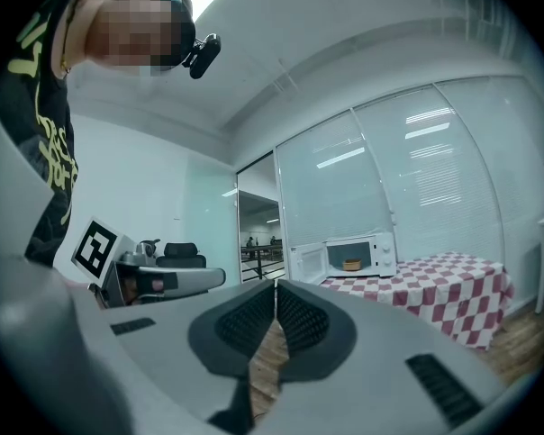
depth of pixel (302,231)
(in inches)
Around 55.7 in

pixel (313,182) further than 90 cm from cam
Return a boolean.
True

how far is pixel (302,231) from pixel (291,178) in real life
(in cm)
Around 63.8 cm

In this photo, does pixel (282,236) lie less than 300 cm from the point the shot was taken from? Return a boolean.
True

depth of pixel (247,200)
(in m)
Around 2.229 m

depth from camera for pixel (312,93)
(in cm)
Around 145.3 cm

